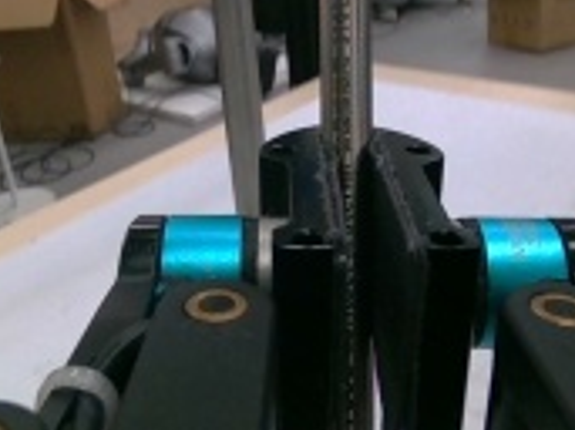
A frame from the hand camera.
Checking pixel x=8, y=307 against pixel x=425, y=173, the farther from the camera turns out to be pixel x=8, y=307.
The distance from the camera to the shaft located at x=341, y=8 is 9.6 cm.
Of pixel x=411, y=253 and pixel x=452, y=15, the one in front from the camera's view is pixel x=411, y=253.
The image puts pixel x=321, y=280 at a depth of 8.0 cm.
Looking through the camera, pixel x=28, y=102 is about 230.9 cm away.
